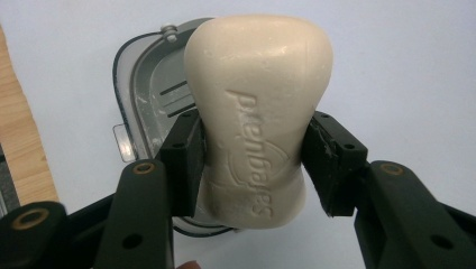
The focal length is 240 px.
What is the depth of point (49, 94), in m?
0.184
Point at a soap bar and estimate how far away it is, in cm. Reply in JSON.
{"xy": [258, 59], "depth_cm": 7.9}
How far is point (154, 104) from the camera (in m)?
0.160
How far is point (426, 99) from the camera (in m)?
0.200
